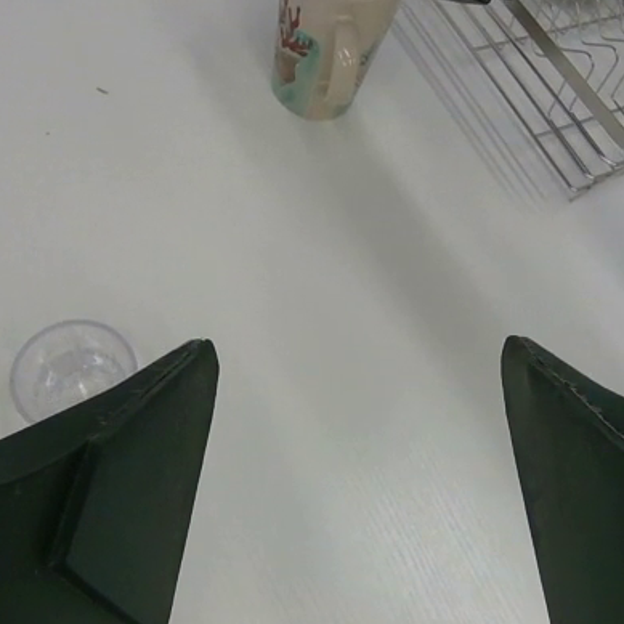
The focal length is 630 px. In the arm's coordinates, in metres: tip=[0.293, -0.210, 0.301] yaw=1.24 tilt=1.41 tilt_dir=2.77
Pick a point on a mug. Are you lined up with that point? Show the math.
Mug: at (336, 15)
Where the gripper would land if lowered vertically: (245, 529)
Error right in the image ≈ 0.020 m
Error up in the image ≈ 0.317 m
Image right, in the arm's axes = (cos(yaw), sin(yaw)) = (cos(1.24), sin(1.24)) = (0.325, 0.946)
Image up, in the arm's axes = (-sin(yaw), cos(yaw)) = (-0.946, 0.325)
Move = error right * image right + error up * image up = 0.020 * (0.325, 0.946) + 0.317 * (-0.946, 0.325) = (-0.293, 0.122) m
Target = tip + move = (0.293, -0.210) + (-0.293, 0.122) = (0.000, -0.088) m
Distance to move = sqrt((-0.293)^2 + 0.122^2) = 0.317 m
Lined up (within 0.02 m)? 0.317 >= 0.02, so no
